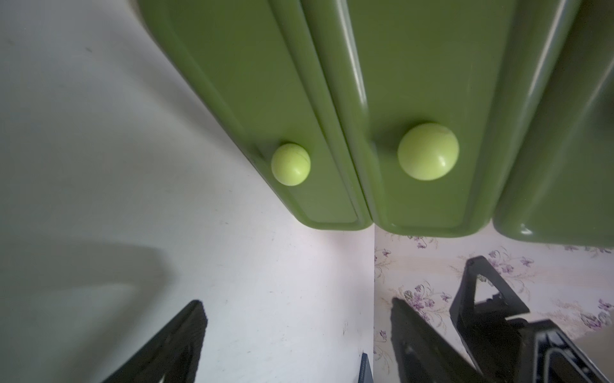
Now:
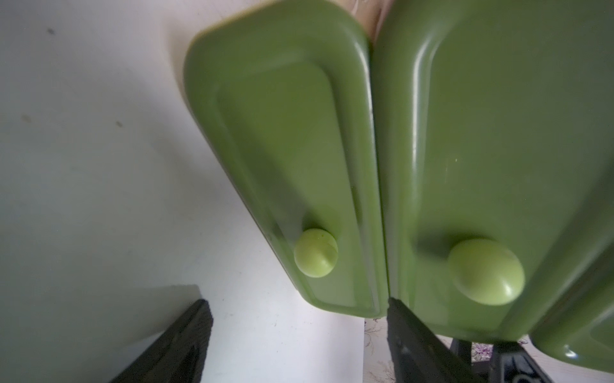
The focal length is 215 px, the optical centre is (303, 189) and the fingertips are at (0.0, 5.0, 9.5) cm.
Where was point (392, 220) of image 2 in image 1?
[348, 124]
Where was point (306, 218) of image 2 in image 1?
[278, 135]
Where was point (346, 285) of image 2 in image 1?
[331, 202]
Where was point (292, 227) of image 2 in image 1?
[268, 145]
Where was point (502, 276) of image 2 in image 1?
[439, 151]
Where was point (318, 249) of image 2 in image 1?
[289, 158]
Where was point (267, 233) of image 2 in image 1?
[250, 156]
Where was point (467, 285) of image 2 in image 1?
[411, 166]
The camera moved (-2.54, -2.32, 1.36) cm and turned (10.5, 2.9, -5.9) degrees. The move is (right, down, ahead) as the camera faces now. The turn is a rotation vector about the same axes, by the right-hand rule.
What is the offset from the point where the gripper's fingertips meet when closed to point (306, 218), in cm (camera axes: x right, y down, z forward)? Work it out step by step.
Match in image 1: (278, 135)
Lens distortion: small, but non-square pixels can throw off triangulation
Depth ≈ 11.2 cm
Right of the camera = (x - centre x) · depth / focal length = (306 - 303) · 11.2 / 215 = 0.2 cm
Down from the camera = (y - centre y) · depth / focal length = (218 - 189) · 11.2 / 215 = 1.5 cm
From the fingertips = (right, down, depth) - fingertips = (0.2, 1.5, 11.2) - (0.0, 5.0, 9.5) = (0.2, -3.5, 1.7) cm
Between the fingers? no
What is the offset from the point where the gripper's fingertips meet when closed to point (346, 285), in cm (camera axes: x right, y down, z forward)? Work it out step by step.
Match in image 1: (331, 202)
Lens distortion: small, but non-square pixels can throw off triangulation
Depth ≈ 14.7 cm
Right of the camera ≈ 2.9 cm
Down from the camera ≈ 6.2 cm
From the fingertips = (right, down, depth) - fingertips = (2.9, 6.2, 14.7) - (0.0, 5.0, 9.5) = (2.9, 1.2, 5.2) cm
Between the fingers? no
